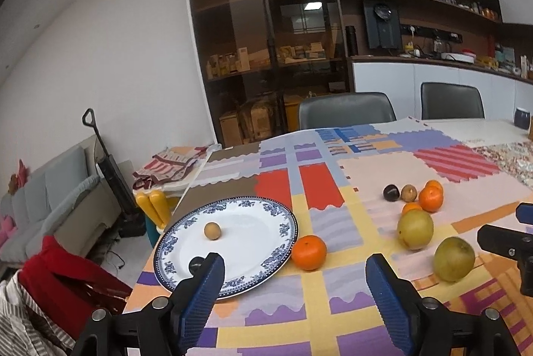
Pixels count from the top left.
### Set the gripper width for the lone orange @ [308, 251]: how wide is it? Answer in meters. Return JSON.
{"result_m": 0.040}

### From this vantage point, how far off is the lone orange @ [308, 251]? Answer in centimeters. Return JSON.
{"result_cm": 25.1}

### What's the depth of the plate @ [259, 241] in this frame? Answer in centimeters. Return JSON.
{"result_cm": 31.6}

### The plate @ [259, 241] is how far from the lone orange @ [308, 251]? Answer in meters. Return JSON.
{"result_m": 0.091}

